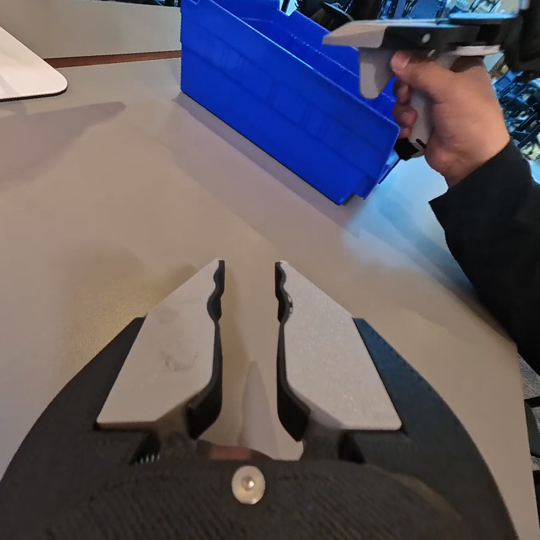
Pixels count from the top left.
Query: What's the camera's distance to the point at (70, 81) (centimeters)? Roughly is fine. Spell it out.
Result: Thirty centimetres
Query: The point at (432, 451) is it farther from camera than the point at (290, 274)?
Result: No
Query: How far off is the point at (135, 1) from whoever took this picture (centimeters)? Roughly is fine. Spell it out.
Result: Two hundred forty-five centimetres
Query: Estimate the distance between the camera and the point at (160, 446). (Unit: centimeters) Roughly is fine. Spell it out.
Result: Six centimetres
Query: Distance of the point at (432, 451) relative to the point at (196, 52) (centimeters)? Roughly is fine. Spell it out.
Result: Forty-two centimetres
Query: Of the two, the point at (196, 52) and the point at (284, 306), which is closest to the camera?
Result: The point at (284, 306)
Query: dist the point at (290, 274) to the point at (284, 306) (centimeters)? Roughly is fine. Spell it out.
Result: Two centimetres
